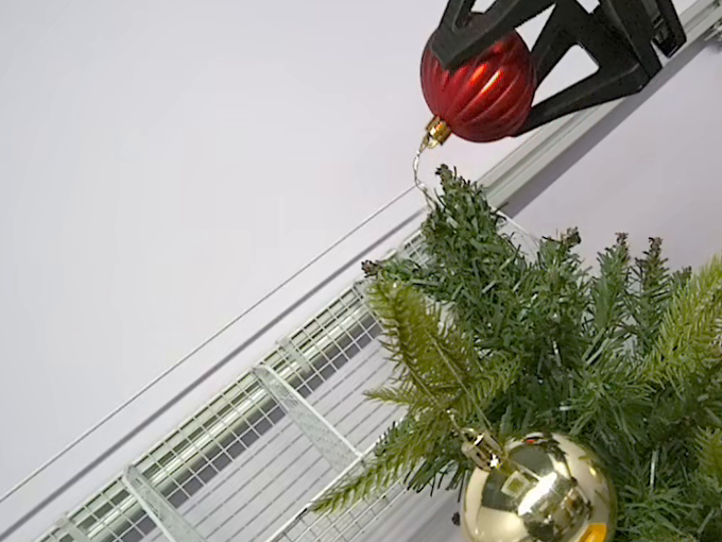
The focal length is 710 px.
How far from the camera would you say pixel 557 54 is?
0.367m

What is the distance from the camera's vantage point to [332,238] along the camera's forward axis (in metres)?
0.687

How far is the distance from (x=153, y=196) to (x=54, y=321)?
114 millimetres

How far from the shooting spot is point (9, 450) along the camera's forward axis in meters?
0.623

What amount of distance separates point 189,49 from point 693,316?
0.490m

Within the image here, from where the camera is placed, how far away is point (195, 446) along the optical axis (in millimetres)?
637

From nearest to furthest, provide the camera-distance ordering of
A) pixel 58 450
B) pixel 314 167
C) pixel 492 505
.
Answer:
pixel 492 505 < pixel 58 450 < pixel 314 167

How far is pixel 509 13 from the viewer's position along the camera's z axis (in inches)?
12.65

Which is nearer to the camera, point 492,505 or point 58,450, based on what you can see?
point 492,505

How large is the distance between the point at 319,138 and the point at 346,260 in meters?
0.102

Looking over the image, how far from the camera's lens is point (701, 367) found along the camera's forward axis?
278 millimetres

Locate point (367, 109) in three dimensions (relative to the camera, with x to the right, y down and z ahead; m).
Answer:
(0.016, -0.133, 0.706)

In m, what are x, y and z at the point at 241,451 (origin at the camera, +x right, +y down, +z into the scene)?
(-0.094, 0.147, 0.664)

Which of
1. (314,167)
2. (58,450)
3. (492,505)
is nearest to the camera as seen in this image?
(492,505)

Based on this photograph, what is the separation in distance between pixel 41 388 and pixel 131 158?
6.95 inches

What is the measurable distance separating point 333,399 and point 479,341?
330 millimetres

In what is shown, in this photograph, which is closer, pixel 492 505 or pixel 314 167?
pixel 492 505

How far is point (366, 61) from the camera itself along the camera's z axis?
0.713m

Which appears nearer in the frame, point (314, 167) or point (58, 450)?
point (58, 450)

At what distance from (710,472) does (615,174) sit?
0.551 metres

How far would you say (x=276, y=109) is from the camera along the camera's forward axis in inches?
27.22

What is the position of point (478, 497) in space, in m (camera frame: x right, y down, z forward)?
(0.040, 0.074, 0.244)

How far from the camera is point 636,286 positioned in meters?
0.365
